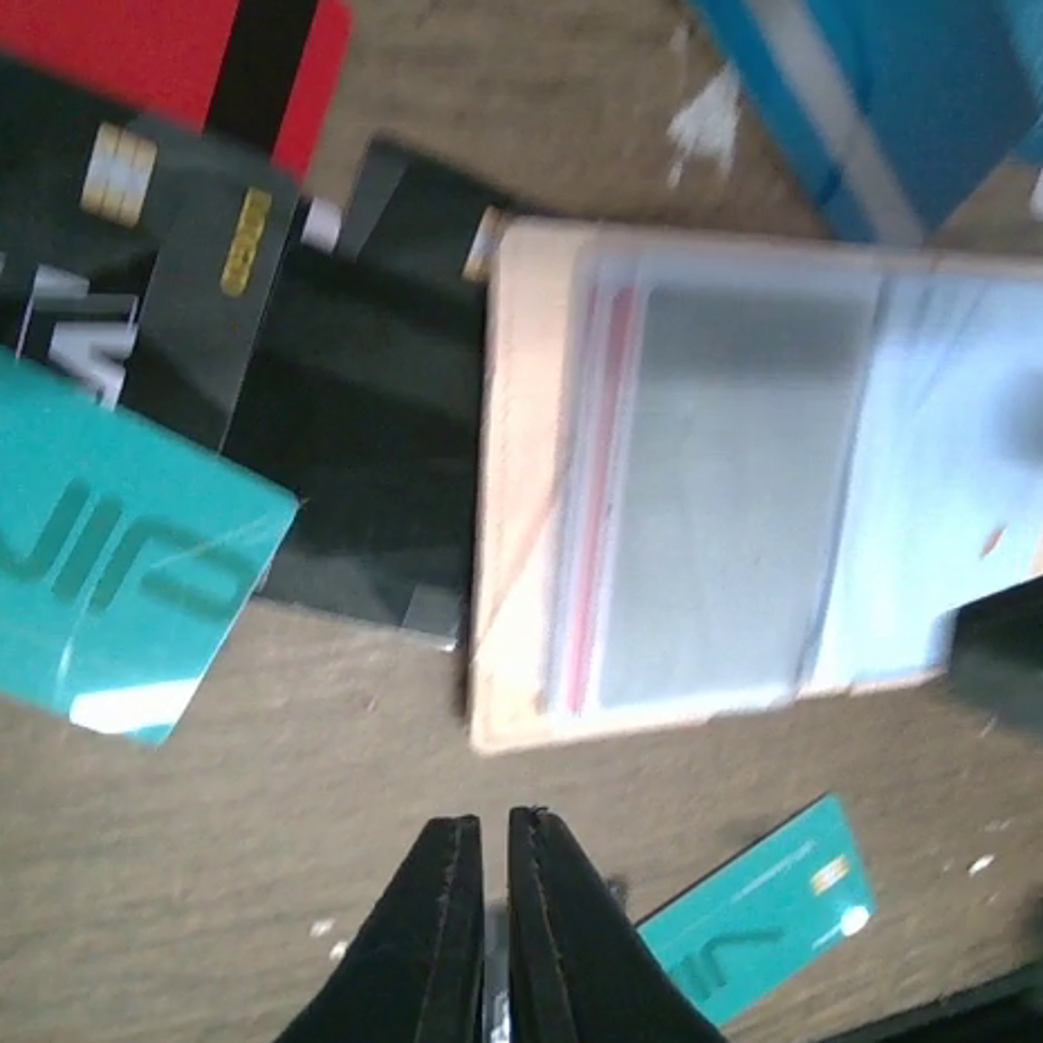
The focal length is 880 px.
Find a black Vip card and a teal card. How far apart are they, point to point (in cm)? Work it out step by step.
Black Vip card: pixel (106, 241), depth ≈ 13.6 cm
Teal card: pixel (12, 537), depth ≈ 14.4 cm
Difference across the image ≈ 5.0 cm
Depth difference = 14.4 − 13.6 = 0.8 cm
Straight-line distance = √(difference across the image² + depth difference²) = √(5.0² + 0.8²) = 5.1 cm
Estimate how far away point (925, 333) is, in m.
0.188
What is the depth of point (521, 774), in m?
0.199
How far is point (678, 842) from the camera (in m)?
0.223
